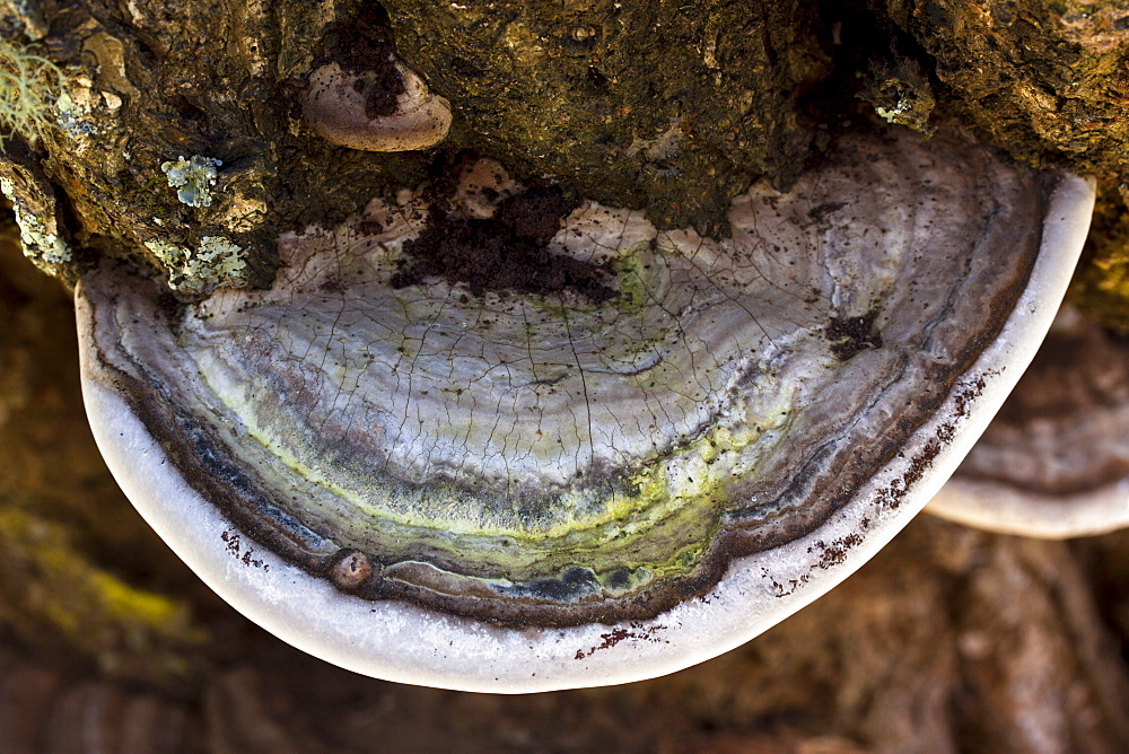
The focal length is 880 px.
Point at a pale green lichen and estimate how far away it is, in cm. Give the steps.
Pixel: (202, 264)
Edge pixels: (146, 247), (245, 268)
Size in the image = sqrt((245 - 146)^2 + (268 - 247)^2) = 101 px
Actual size: about 1.9 cm
Depth = focal length * actual size / size in the image = 880 * 1.9 / 101 = 16.6 cm
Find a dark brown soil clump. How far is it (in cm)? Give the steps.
Pixel: (505, 252)
Edge pixels: (405, 250), (606, 272)
Size in the image = sqrt((606 - 405)^2 + (272 - 250)^2) = 202 px
Actual size: about 4.2 cm
Depth = focal length * actual size / size in the image = 880 * 4.2 / 202 = 18.3 cm
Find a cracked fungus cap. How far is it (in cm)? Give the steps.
Pixel: (579, 409)
Edge pixels: (132, 497), (1047, 321)
Size in the image = sqrt((1047 - 132)^2 + (497 - 321)^2) = 932 px
Actual size: about 17.3 cm
Depth = focal length * actual size / size in the image = 880 * 17.3 / 932 = 16.3 cm
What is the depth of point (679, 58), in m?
0.161
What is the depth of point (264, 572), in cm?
14.7
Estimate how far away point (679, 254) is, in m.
0.187
